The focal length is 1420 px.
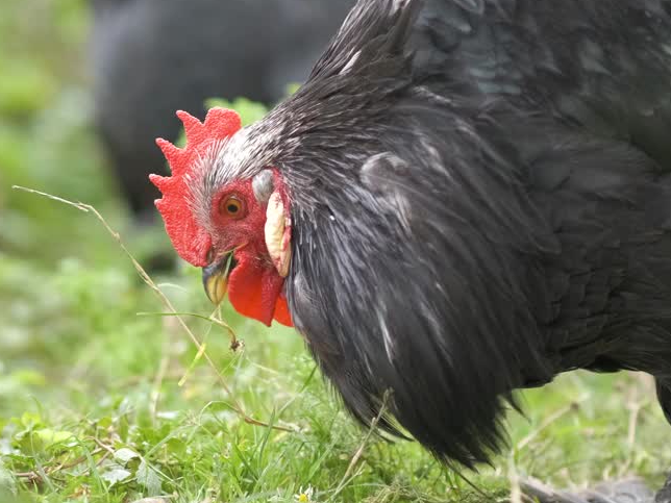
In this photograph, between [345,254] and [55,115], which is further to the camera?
[55,115]

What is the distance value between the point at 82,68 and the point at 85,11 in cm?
48

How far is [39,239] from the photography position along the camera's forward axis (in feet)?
29.1

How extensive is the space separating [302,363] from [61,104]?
7.28m

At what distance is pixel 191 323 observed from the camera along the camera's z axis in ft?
17.8

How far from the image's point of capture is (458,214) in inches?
135

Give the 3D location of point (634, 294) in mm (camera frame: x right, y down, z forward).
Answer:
(743, 106, 3493)

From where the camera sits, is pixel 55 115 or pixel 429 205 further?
pixel 55 115

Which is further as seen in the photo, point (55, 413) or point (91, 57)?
point (91, 57)

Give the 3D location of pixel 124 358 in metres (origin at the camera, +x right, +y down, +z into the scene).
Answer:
(-0.77, 0.39, 5.24)

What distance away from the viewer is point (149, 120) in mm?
7842

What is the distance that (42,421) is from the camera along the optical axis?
4.23 metres

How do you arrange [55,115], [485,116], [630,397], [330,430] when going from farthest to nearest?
1. [55,115]
2. [630,397]
3. [330,430]
4. [485,116]

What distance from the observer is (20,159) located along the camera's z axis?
9747 millimetres

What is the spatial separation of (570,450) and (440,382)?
4.74 feet

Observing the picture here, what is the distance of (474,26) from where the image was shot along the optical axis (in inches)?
136

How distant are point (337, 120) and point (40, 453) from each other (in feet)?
4.12

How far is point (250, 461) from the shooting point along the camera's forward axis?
13.2 ft

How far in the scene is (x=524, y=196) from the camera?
3428 mm

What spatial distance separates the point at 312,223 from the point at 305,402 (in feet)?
2.55

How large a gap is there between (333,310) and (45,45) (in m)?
9.32

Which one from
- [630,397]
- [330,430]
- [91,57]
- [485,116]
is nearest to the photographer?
[485,116]

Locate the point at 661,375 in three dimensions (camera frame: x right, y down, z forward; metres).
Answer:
(0.90, 0.34, 3.86)
